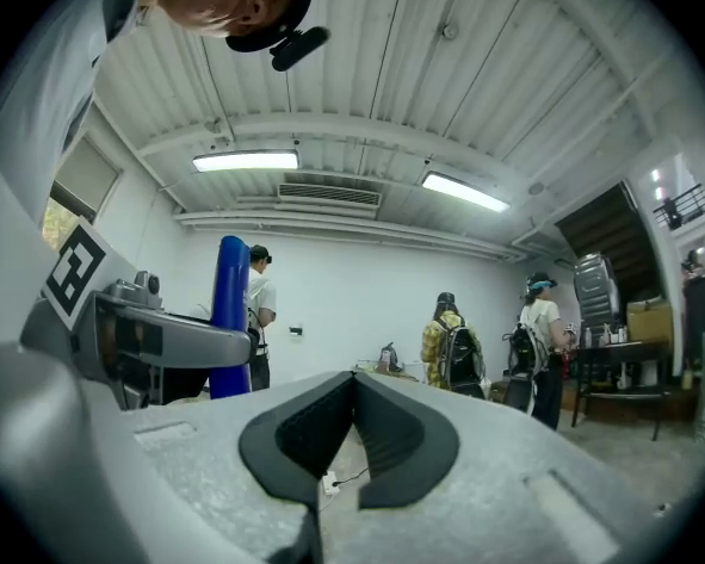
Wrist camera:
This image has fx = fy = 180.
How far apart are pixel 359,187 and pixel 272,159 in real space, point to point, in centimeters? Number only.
109.9

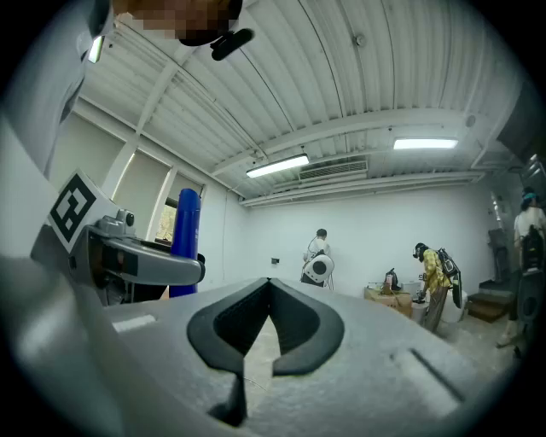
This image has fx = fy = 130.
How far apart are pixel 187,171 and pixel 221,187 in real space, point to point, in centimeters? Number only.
95.1

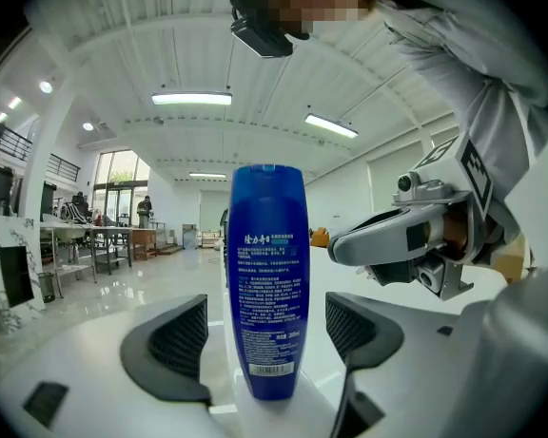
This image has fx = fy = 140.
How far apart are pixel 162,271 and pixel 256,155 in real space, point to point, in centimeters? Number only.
367.5

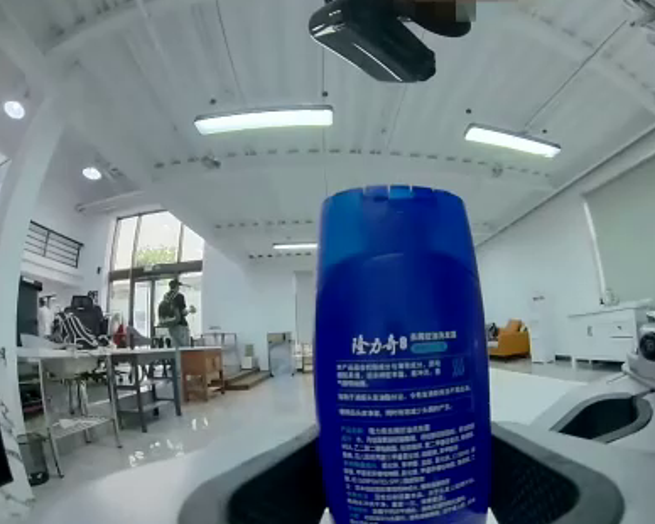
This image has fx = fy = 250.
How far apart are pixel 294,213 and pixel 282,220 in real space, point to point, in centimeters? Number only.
34.0

